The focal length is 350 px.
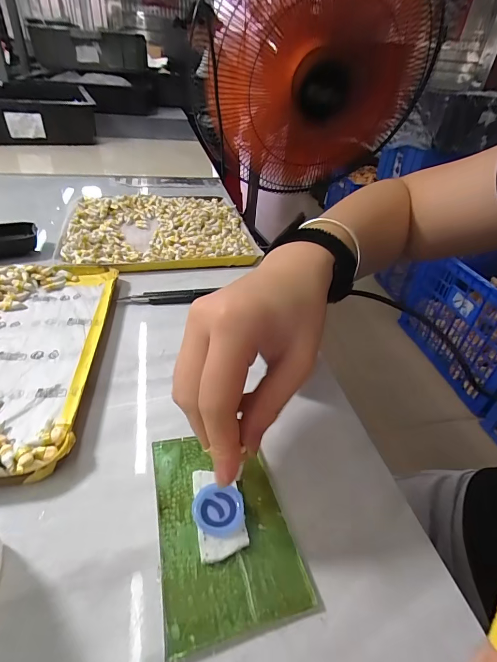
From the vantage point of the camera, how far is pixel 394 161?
5.858 feet

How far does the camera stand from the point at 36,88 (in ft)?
3.283

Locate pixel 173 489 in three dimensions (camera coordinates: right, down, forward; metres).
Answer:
(-0.043, 0.091, 0.201)

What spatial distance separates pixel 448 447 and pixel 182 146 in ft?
4.074

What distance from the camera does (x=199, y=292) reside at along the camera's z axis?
36.2 centimetres

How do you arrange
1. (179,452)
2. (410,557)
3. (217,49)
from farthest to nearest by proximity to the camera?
(217,49) → (179,452) → (410,557)

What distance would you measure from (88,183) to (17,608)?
2.146 ft

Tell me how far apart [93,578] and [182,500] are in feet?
0.173

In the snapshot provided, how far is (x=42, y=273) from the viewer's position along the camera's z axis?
0.361 meters

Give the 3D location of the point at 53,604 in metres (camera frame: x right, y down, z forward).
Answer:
(-0.088, 0.124, 0.158)

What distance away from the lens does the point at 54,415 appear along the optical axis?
0.771ft

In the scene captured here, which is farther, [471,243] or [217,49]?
[217,49]

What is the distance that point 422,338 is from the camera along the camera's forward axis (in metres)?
1.487

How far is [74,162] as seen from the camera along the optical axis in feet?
2.822

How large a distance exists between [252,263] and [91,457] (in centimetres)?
28.6

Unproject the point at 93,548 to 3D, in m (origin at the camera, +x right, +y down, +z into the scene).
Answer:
(-0.078, 0.110, 0.176)

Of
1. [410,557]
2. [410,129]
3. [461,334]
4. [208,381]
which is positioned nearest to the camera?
[208,381]

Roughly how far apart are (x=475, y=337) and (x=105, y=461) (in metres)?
1.414

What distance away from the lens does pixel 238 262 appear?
1.398ft

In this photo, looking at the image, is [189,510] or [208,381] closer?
[208,381]

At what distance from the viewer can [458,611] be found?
16.7cm

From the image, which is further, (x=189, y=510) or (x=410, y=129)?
(x=410, y=129)

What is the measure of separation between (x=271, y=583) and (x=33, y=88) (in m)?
1.318
